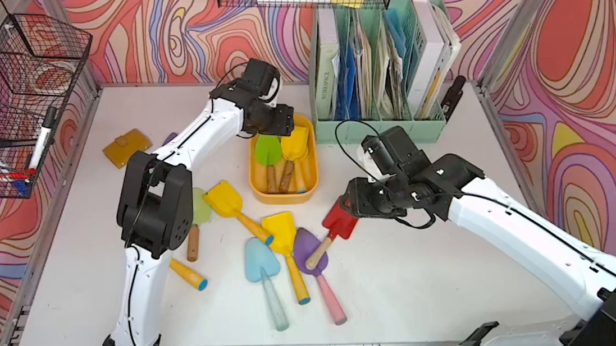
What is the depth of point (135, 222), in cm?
57.6
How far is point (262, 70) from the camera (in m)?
0.783
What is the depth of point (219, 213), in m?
0.953
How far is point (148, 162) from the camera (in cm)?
56.9
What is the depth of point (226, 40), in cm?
115.7
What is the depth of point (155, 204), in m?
0.585
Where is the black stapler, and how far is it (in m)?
(454, 93), 1.171 m
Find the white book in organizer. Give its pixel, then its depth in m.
(436, 62), 0.985 m
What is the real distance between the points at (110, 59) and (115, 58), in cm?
1.8
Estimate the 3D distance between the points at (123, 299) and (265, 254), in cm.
34.0
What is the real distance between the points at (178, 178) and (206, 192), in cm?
45.2
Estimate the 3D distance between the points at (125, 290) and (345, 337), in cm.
43.6
